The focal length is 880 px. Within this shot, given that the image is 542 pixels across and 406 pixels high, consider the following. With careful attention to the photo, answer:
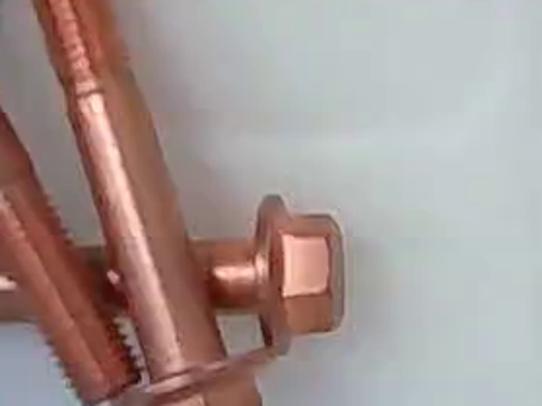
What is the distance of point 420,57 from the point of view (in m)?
0.260

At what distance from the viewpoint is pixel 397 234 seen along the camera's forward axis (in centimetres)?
25.7

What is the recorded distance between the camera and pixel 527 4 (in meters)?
0.254

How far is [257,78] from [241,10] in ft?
0.071

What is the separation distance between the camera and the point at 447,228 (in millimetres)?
254

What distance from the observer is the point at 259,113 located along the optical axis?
267mm

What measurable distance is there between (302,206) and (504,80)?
0.071 meters

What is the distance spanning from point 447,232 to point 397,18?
2.60 inches

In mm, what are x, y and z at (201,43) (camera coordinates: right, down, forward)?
(-21, -49, 271)

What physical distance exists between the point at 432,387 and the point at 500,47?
0.333 ft

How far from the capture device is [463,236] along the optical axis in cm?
25.3

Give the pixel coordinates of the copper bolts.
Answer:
(117, 197)

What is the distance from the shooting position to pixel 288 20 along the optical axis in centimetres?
26.7

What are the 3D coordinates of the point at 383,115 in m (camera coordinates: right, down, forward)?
(0.034, -0.026, 0.261)

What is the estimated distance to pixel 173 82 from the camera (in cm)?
27.2
